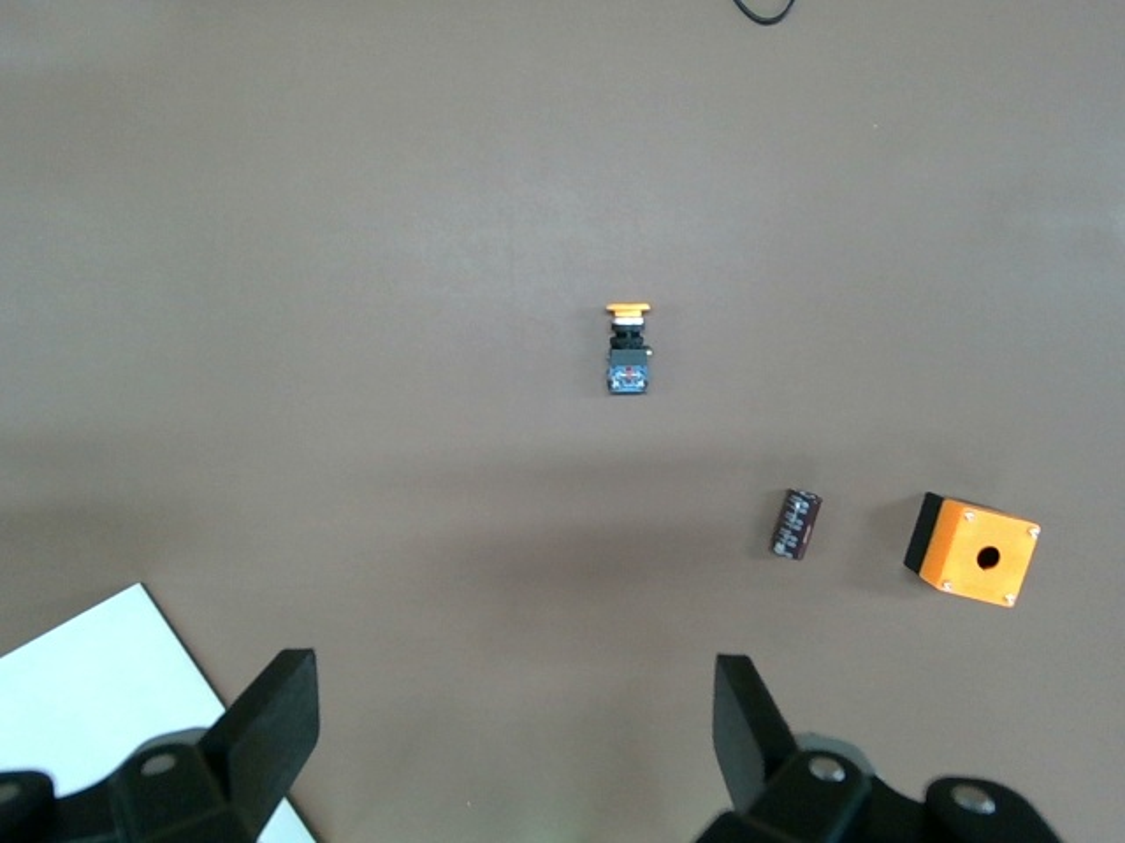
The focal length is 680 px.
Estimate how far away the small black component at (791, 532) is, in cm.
62.9
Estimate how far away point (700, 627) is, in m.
0.670
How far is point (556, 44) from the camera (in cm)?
59.5
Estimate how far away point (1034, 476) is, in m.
0.648
